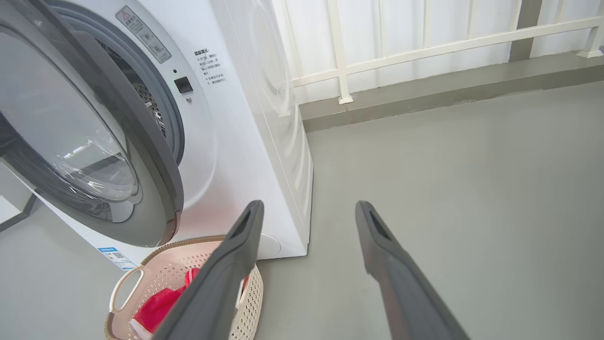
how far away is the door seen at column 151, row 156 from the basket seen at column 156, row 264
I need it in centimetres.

About 41.9 cm.

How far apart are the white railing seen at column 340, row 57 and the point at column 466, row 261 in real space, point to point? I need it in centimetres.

About 105.6 cm.

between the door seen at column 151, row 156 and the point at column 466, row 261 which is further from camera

The point at column 466, row 261.

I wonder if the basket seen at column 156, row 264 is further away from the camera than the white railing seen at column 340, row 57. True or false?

False.

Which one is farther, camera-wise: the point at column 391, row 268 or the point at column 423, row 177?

The point at column 423, row 177.

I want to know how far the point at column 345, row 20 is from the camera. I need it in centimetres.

About 111.2 cm.

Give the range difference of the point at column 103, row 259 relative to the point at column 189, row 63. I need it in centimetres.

About 51.2 cm.

